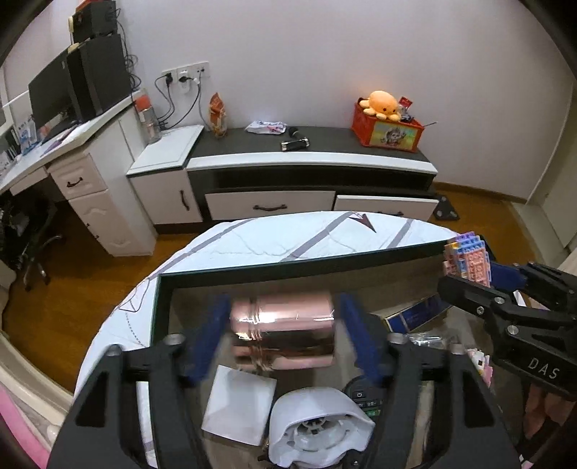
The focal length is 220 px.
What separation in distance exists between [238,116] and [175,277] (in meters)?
1.114

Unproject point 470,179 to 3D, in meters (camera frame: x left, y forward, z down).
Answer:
(-1.597, 1.347, -0.500)

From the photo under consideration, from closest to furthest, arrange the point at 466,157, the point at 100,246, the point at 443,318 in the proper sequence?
the point at 443,318
the point at 100,246
the point at 466,157

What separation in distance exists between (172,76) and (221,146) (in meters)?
0.487

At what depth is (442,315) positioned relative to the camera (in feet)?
0.524

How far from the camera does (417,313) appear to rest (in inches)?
5.87

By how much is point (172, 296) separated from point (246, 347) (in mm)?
74

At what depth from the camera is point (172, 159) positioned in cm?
82.4

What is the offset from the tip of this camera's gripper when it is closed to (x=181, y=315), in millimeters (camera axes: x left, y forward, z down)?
(74, 12, 22)

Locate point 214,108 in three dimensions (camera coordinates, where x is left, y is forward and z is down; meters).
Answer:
(0.318, 0.866, -0.598)

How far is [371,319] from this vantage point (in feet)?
0.282

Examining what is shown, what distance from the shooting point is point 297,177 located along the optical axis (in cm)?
90.9

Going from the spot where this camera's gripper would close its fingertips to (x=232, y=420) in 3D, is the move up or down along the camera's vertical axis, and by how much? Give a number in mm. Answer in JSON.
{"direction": "down", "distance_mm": 76}

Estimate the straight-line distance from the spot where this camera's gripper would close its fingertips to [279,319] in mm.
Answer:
39

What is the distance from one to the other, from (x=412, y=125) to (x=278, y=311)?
3.737 ft

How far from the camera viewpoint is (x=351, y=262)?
0.472 feet

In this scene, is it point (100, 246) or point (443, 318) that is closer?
point (443, 318)

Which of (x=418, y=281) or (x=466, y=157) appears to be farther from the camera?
(x=466, y=157)

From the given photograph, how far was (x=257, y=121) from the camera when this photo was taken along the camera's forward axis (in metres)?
1.041

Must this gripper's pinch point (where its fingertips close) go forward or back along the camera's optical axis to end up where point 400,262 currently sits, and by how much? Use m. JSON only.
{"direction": "forward", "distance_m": 0.023}

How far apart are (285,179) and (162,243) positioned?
745mm

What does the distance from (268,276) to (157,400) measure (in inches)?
4.11

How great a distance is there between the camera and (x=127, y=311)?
6.29 inches

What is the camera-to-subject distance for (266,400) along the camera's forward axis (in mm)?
108

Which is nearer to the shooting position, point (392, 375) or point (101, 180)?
point (392, 375)

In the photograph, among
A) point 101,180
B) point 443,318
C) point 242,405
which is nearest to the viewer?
point 242,405

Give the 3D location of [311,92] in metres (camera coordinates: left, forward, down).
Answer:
(-0.142, 0.939, -0.725)
